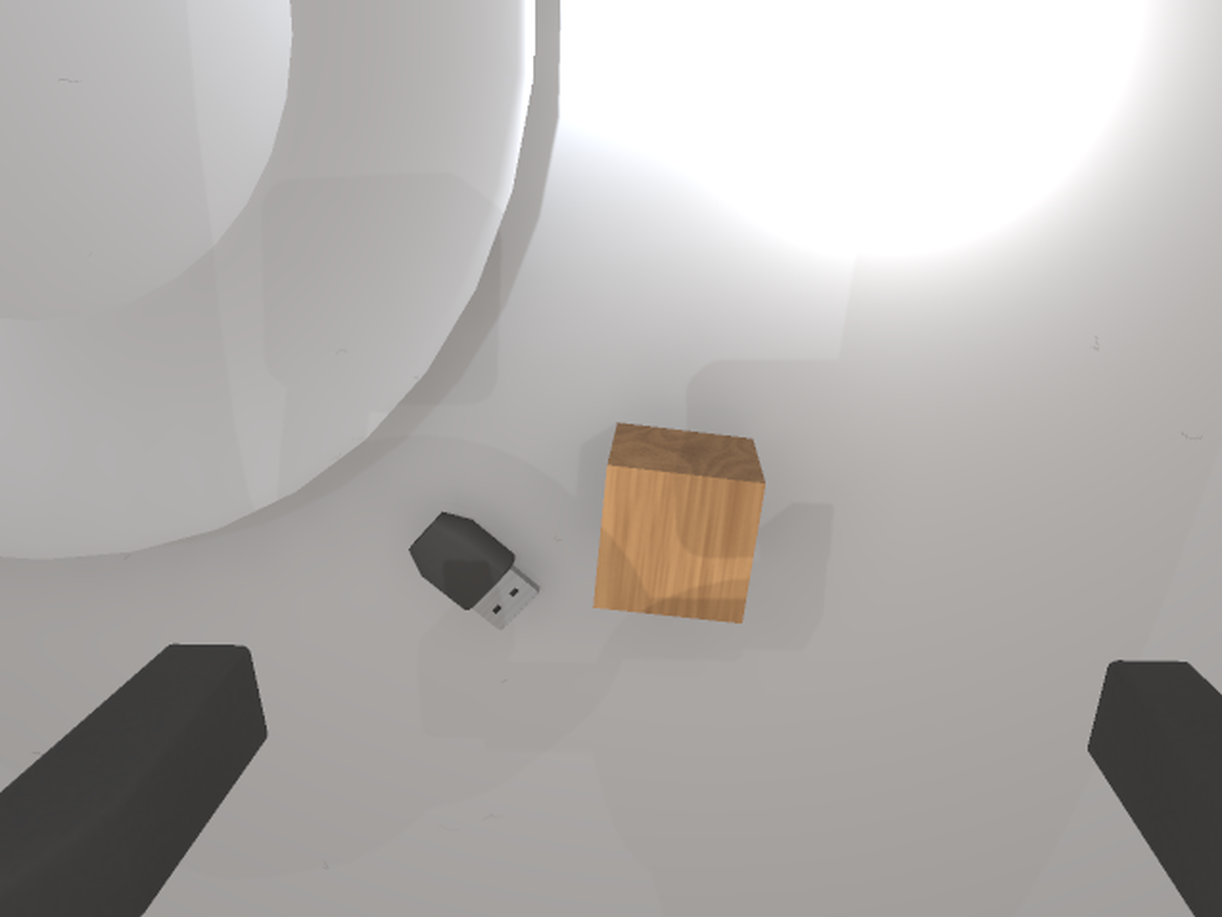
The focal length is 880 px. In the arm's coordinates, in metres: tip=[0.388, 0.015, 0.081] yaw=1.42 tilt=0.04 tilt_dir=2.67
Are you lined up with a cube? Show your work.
Cube: at (678, 524)
Spot straight below the gripper: (678, 499)
Offset right in the image ≈ 0.000 m
Offset up in the image ≈ -0.005 m
Image right, in the arm's axes = (cos(yaw), sin(yaw)) = (cos(1.42), sin(1.42)) = (0.150, 0.989)
Image up, in the arm's axes = (-sin(yaw), cos(yaw)) = (-0.989, 0.150)
Move = offset right × image right + offset up × image up = 0.000 × (0.150, 0.989) + (-0.005) × (-0.989, 0.150) = (0.005, -0.001) m
Goal = tip + move = (0.388, 0.015) + (0.005, -0.001) = (0.393, 0.014) m
Distance to move = √(0.005² + (-0.001)²) = 0.005 m
Lined up (within 0.02 m)? 0.005 < 0.02, so yes
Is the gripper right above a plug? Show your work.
Plug: at (472, 568)
Spot straight below the gripper: (678, 499)
Offset right in the image ≈ -0.047 m
Offset up in the image ≈ -0.025 m
Image right, in the arm's axes = (cos(yaw), sin(yaw)) = (cos(1.42), sin(1.42)) = (0.150, 0.989)
Image up, in the arm's axes = (-sin(yaw), cos(yaw)) = (-0.989, 0.150)
Move = offset right × image right + offset up × image up = -0.047 × (0.150, 0.989) + (-0.025) × (-0.989, 0.150) = (0.018, -0.050) m
Goal = tip + move = (0.388, 0.015) + (0.018, -0.050) = (0.406, -0.035) m
Distance to move = √(0.018² + (-0.050)²) = 0.053 m
Lined up (within 0.02 m)? 0.053 ≥ 0.02, so no
